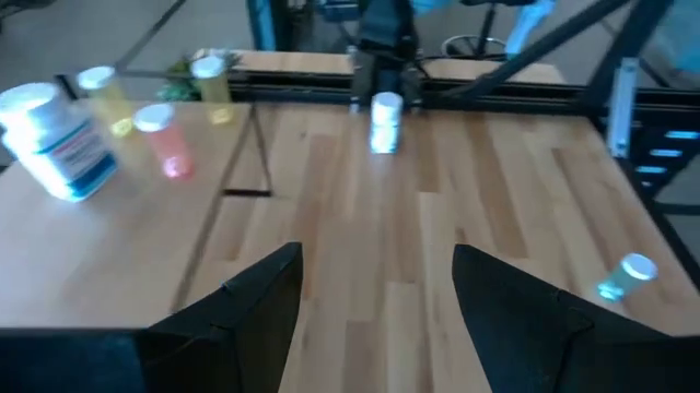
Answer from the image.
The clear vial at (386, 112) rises 8 centimetres from the work surface.
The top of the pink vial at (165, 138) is 21 centimetres above the work surface.
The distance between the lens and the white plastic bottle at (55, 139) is 25 centimetres.
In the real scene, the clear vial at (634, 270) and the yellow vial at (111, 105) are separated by 54 centimetres, point to point.
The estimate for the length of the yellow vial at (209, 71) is 6 centimetres.
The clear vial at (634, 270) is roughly 3 centimetres across.
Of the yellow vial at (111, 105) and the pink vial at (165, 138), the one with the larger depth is the yellow vial.
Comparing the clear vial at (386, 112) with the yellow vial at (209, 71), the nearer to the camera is the yellow vial.
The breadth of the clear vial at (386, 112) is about 4 centimetres.
